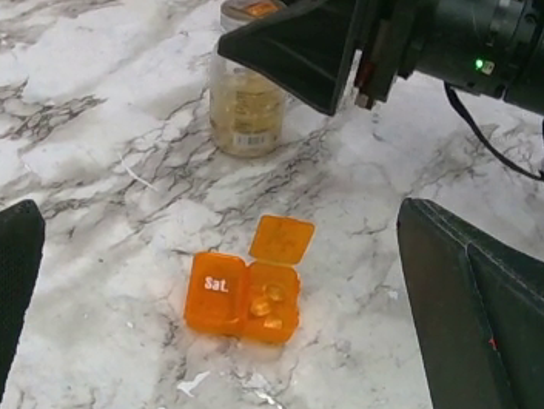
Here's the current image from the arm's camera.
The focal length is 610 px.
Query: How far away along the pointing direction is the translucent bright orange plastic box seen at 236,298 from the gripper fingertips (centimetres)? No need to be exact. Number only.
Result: 5
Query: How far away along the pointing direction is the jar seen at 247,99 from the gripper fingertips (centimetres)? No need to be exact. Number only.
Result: 18
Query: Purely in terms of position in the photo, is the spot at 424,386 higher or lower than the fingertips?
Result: lower
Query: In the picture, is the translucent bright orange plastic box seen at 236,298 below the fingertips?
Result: yes
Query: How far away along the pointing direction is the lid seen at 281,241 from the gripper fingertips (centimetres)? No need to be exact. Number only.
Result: 8
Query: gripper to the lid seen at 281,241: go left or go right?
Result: right
